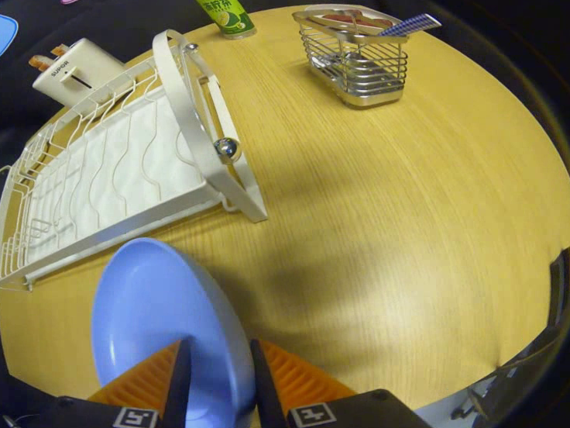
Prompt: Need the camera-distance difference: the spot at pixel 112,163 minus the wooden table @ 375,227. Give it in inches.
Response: Approx. 2.8 inches

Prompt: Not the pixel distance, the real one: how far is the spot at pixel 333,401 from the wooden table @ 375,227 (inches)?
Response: Approx. 5.7 inches

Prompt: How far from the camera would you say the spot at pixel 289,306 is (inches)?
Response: Approx. 6.8 inches

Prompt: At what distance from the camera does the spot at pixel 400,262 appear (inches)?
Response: Approx. 6.7 inches

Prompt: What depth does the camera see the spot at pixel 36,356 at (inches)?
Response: Approx. 7.2 inches

